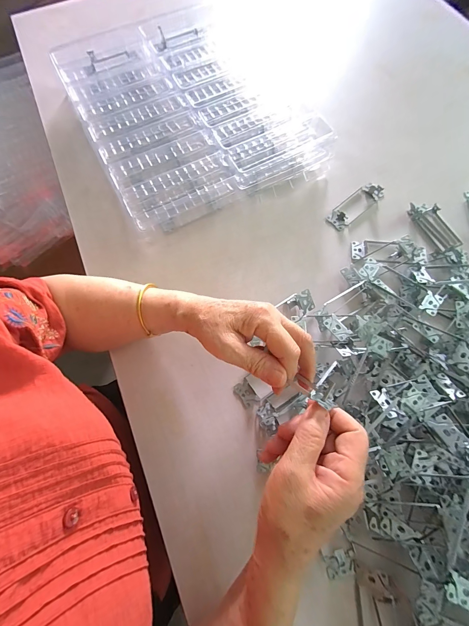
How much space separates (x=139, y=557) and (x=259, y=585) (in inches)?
4.06

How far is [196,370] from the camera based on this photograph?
37.6 centimetres

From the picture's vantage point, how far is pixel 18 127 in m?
0.63

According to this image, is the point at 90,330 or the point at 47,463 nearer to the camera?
the point at 47,463

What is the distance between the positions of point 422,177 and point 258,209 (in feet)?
0.92

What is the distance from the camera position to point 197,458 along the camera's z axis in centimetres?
34.1

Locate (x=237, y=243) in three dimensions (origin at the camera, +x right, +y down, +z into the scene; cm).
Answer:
(0.5, -10.7, 43.2)

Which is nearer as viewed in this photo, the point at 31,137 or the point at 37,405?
the point at 37,405

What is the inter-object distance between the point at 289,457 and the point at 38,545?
0.618 ft

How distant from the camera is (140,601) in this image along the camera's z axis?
215 mm

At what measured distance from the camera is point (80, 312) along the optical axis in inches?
13.45

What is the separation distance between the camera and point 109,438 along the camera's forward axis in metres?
0.27

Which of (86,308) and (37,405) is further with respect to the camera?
(86,308)

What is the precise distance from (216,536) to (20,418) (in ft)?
0.80

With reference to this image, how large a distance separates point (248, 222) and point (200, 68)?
0.32m

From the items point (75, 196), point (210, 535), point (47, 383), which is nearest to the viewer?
point (47, 383)

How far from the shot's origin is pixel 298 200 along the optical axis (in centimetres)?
45.8

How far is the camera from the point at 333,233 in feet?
1.43

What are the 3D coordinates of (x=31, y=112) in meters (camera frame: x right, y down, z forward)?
(-0.473, -0.467, 0.651)

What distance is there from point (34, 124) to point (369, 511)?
92.9 centimetres

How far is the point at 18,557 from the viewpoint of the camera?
18.0 centimetres

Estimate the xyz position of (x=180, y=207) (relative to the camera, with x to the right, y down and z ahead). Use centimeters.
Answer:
(-8.2, -16.0, 42.3)

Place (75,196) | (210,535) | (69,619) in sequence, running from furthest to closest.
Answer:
1. (75,196)
2. (210,535)
3. (69,619)
